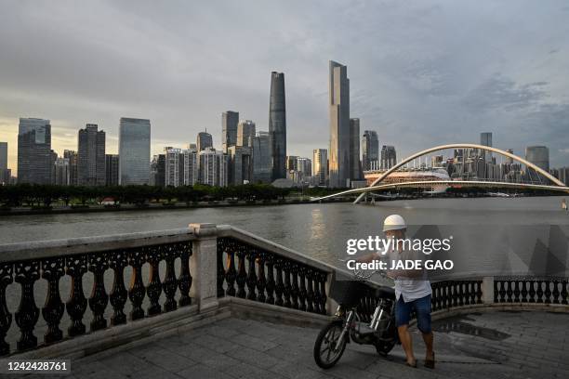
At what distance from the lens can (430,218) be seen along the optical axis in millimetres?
61469

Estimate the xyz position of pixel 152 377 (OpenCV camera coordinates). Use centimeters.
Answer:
(-134, 190, 389)

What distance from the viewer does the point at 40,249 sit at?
13.2 feet

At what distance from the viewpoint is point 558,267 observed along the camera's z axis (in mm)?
21219

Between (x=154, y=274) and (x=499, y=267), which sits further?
(x=499, y=267)

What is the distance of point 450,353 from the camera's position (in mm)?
6703

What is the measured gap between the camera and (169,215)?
61.7 m

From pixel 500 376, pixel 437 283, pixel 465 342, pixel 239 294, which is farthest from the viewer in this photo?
pixel 437 283

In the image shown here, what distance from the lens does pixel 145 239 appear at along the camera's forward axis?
495 centimetres

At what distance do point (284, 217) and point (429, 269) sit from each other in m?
52.7

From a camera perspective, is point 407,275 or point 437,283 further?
point 437,283

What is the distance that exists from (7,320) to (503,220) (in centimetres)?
5914

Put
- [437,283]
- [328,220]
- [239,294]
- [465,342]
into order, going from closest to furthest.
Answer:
[239,294]
[465,342]
[437,283]
[328,220]

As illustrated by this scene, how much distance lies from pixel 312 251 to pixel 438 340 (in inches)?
735

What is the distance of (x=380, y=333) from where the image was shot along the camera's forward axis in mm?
4723

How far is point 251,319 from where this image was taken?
602 centimetres

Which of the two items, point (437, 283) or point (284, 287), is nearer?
point (284, 287)

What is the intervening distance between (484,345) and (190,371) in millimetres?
6077

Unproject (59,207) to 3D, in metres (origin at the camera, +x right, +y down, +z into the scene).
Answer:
(-42.37, 3.42, 72.81)

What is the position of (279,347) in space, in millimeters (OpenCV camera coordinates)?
(-63, 1939, 4719)

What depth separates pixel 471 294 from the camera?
402 inches

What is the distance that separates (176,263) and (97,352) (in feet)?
46.9

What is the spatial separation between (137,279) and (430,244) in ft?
15.7
